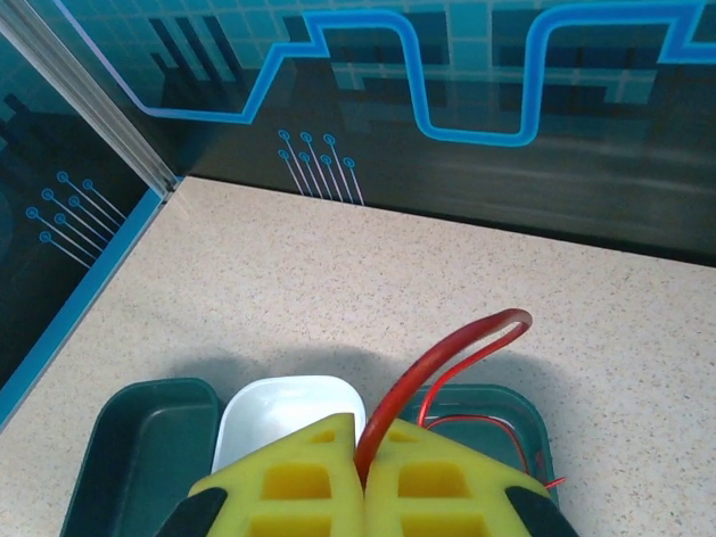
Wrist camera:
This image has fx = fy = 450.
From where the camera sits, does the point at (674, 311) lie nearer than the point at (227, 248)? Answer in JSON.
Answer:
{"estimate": true}
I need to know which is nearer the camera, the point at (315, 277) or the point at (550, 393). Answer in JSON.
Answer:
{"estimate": "point at (550, 393)"}
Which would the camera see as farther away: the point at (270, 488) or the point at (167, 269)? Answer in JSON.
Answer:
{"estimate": "point at (167, 269)"}
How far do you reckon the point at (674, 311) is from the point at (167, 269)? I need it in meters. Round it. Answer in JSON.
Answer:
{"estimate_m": 0.70}
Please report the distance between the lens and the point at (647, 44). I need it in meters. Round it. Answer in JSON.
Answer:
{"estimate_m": 0.35}
